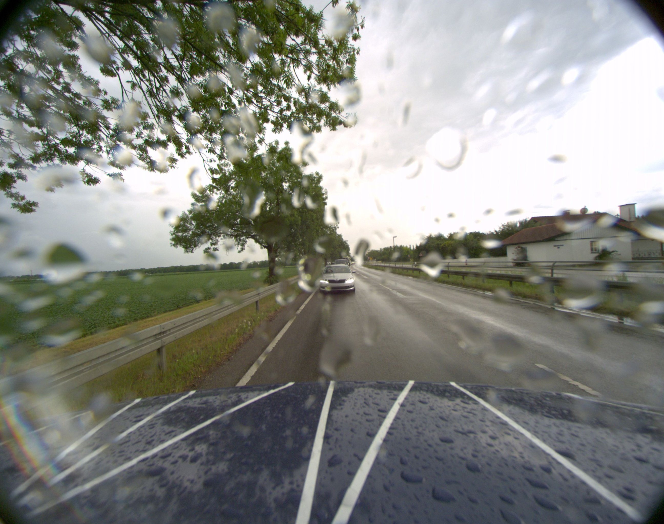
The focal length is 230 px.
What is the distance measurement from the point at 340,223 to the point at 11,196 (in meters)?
37.9

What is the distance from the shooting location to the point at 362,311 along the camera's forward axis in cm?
762

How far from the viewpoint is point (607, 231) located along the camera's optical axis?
23007mm

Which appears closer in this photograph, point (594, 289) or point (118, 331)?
point (594, 289)

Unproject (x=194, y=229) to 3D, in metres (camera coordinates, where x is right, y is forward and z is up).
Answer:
(-10.17, 17.14, 2.54)

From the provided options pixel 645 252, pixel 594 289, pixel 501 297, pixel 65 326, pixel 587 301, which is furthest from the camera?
pixel 645 252

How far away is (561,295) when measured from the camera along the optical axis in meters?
8.59

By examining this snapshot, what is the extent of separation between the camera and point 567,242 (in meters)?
23.3

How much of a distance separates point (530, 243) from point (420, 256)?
2961cm

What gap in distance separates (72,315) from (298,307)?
16.6 meters

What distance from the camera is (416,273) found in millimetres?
23117

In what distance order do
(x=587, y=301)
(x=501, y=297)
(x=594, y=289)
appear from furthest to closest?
(x=501, y=297) → (x=587, y=301) → (x=594, y=289)

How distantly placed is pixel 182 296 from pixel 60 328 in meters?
11.9

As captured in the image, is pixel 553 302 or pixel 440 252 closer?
pixel 553 302

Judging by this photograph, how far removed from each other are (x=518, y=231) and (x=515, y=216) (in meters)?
2.70

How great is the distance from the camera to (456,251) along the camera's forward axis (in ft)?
122

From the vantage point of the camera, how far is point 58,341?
31.3 feet

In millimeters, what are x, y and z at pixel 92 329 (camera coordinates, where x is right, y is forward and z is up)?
(-11290, 10922, -3050)

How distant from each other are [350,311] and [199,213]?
47.7ft

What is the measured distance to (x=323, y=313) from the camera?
7.67 metres

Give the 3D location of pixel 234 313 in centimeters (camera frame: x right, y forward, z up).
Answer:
(-233, 550, -114)

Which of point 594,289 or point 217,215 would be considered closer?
point 594,289

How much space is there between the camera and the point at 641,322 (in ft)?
17.4
